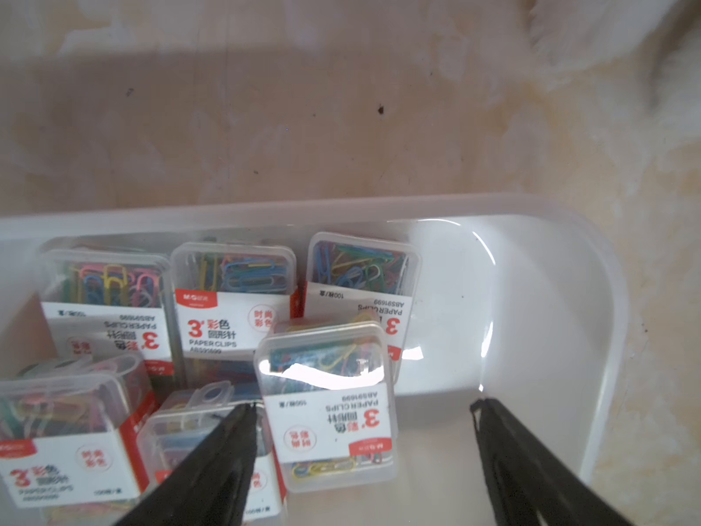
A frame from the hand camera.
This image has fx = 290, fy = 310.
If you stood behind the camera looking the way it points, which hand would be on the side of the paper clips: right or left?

Left.

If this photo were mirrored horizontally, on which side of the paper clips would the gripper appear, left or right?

Left.

